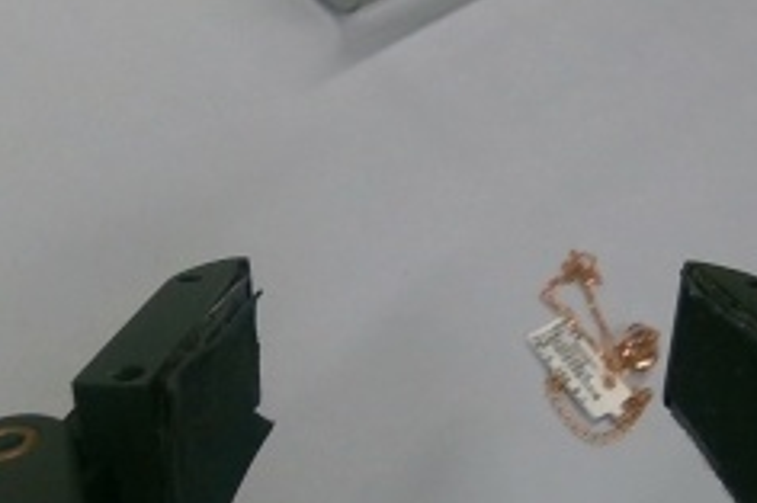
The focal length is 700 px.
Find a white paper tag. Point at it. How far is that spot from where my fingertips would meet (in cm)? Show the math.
Where the fingertips would meet: at (451, 296), depth ≈ 10.8 cm
White paper tag: at (562, 350), depth ≈ 19.7 cm
Forward = object depth - fingertip depth = 19.7 - 10.8 = 8.9 cm
Right of the fingertips ≈ 3.6 cm
Down from the fingertips ≈ 1.1 cm
Straight-line distance = sqrt(forward^2 + right^2 + down^2) = sqrt(8.9^2 + 3.6^2 + 1.1^2) = 9.7 cm
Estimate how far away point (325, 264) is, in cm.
20.0
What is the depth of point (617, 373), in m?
0.196
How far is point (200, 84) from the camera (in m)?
0.227
